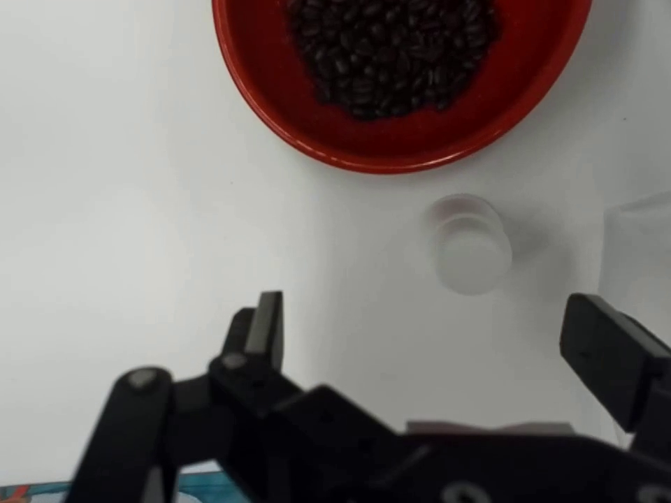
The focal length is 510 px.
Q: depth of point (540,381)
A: 0.291m
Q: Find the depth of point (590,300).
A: 0.151m
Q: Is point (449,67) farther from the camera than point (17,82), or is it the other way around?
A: point (17,82)
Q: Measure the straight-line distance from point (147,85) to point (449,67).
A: 0.174m
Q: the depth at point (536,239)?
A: 0.279m
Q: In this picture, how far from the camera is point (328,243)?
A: 0.299m
